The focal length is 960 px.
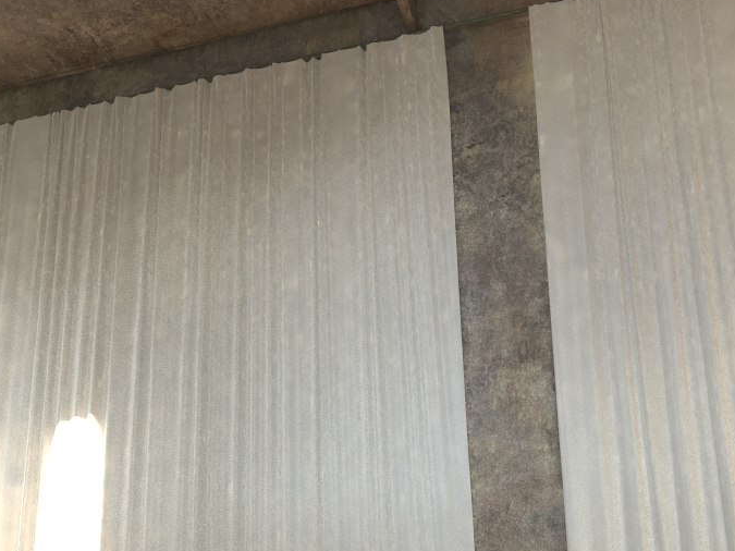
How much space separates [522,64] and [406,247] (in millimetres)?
2553

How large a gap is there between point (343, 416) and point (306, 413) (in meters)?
0.44

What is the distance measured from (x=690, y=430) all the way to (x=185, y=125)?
7.01 meters

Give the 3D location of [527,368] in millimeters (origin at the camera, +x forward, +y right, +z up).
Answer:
(9771, 1637, -950)

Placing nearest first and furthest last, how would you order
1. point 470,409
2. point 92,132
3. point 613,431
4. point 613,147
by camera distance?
point 613,431 → point 470,409 → point 613,147 → point 92,132

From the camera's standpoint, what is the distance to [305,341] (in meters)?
10.5

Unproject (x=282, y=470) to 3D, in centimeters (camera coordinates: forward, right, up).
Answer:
(991, -90, -205)

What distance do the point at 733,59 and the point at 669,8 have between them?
95 centimetres

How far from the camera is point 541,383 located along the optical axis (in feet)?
31.7

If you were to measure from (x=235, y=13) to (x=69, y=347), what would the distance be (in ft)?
15.0

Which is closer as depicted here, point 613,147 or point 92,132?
point 613,147

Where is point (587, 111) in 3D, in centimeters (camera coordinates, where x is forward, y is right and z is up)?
(1067, 235, 172)

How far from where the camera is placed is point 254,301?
426 inches

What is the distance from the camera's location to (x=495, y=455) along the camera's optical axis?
31.1 feet

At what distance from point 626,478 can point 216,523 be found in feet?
13.9

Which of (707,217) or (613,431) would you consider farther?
(707,217)

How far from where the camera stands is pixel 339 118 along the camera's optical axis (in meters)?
11.6

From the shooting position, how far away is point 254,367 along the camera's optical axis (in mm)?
10472

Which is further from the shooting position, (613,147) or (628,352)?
(613,147)

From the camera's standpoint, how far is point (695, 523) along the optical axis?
847 cm

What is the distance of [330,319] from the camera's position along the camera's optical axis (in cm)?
1049

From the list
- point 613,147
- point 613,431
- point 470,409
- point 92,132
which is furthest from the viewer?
point 92,132

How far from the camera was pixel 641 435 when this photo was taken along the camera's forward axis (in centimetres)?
903
